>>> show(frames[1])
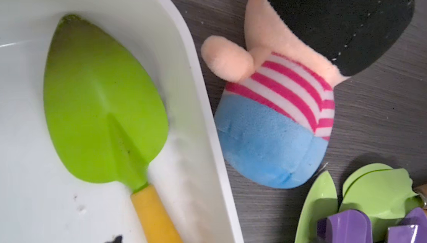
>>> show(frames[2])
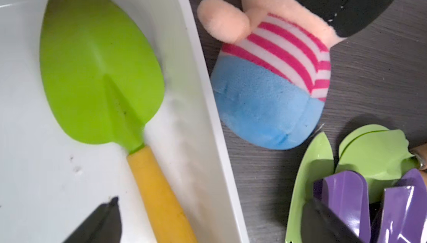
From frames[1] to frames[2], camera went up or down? down
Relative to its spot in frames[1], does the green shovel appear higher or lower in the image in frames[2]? higher
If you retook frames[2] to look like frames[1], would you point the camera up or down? up
